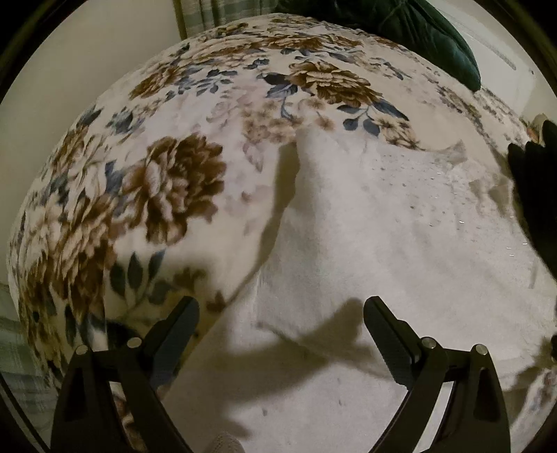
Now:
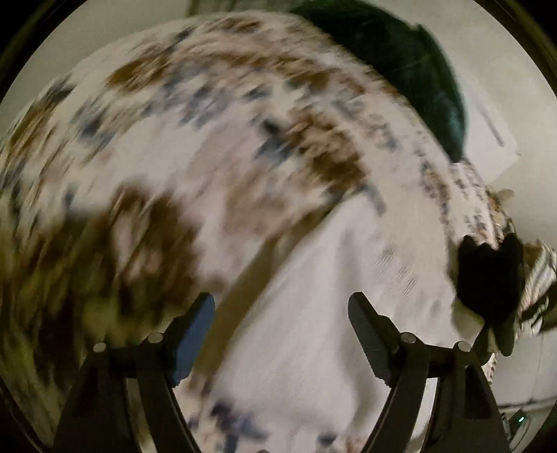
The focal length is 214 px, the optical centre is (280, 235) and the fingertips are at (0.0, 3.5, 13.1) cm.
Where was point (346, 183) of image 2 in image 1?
[360, 99]
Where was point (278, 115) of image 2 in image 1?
[280, 69]
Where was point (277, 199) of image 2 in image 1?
[293, 116]
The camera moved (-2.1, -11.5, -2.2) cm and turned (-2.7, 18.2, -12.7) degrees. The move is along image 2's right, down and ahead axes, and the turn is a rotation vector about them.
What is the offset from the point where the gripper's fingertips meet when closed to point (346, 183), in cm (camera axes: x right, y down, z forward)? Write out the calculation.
In image 1: (360, 99)
Lens distortion: too large to triangulate
Depth by eye ≈ 30.0 cm
Right of the camera ≈ 9.9 cm
Down from the camera ≈ -7.7 cm
From the fingertips = (right, down, depth) − fingertips = (9.9, -7.7, 30.0) − (0.0, 3.5, 13.1) = (9.9, -11.2, 16.9) cm
Between the fingers? no
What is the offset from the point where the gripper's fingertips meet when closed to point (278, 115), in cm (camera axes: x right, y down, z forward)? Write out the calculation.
In image 1: (280, 69)
Lens distortion: too large to triangulate
Depth by eye ≈ 28.8 cm
Right of the camera ≈ -0.3 cm
Down from the camera ≈ -18.2 cm
From the fingertips = (right, down, depth) − fingertips = (-0.3, -18.2, 28.8) − (0.0, 3.5, 13.1) = (-0.3, -21.7, 15.7) cm
Between the fingers? no
